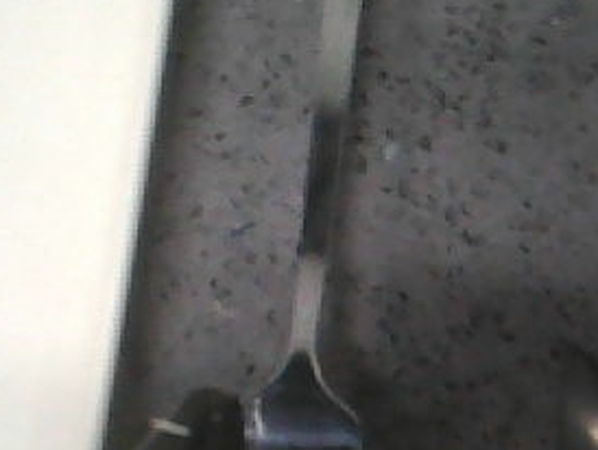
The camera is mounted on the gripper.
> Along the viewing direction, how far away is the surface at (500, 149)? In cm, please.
approximately 19.7cm
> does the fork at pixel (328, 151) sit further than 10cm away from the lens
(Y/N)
Y
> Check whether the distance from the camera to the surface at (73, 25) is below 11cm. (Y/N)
N
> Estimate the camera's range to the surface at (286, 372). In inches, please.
approximately 7.6in
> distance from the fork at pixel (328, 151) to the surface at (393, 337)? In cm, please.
approximately 3.6cm
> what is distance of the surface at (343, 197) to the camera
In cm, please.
approximately 19.8cm
